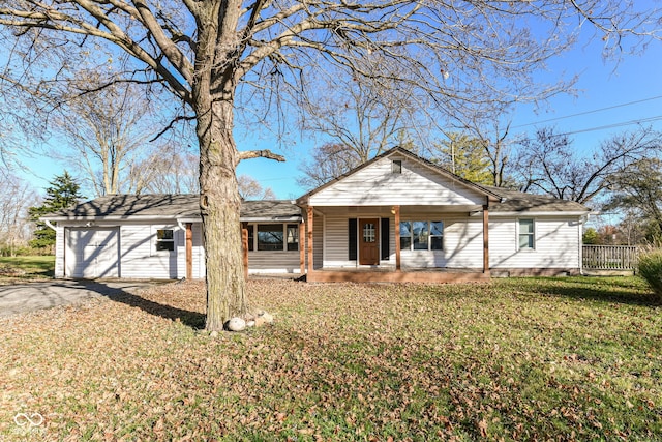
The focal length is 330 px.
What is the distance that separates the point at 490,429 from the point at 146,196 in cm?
1883

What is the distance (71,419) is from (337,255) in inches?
488

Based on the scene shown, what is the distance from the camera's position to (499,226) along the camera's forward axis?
15.0m

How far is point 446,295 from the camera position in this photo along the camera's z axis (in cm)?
975

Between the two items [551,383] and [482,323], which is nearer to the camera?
[551,383]

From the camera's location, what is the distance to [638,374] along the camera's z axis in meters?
4.20

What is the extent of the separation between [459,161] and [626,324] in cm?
2525

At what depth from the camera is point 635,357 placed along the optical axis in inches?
187

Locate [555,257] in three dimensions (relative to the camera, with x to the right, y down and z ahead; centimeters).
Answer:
(1000, 161, 1468)

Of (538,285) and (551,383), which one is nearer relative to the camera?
(551,383)

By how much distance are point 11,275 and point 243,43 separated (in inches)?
715

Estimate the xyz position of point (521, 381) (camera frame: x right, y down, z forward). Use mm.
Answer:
(2289, 1923, 3961)

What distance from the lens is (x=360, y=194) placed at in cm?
1256

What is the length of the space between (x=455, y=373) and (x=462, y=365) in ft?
0.93

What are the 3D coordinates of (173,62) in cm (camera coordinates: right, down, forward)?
(-304, -305, 636)

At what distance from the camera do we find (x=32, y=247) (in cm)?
3191

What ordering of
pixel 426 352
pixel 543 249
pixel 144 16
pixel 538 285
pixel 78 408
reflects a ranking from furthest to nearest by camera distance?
pixel 543 249 > pixel 538 285 > pixel 144 16 > pixel 426 352 > pixel 78 408

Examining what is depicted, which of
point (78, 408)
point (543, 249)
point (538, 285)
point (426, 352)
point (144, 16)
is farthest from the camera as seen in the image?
point (543, 249)

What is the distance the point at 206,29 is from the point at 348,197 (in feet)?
25.1

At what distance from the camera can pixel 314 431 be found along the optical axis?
10.0 feet

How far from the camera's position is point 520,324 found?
21.2ft

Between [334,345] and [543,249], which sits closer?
[334,345]

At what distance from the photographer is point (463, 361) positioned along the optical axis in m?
4.55
